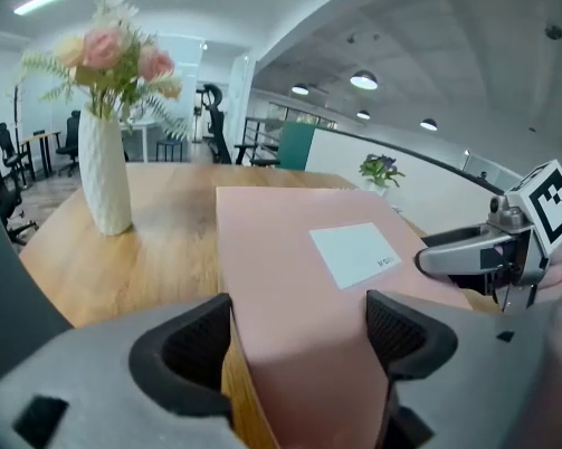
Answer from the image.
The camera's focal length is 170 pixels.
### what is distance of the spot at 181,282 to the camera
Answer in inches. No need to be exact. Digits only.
8

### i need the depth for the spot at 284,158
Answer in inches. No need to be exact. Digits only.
58

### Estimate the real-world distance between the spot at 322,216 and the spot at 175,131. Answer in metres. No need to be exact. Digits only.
0.19

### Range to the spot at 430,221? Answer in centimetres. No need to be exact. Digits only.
44

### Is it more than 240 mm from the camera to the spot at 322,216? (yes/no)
No.

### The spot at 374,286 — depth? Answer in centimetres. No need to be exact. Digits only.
12

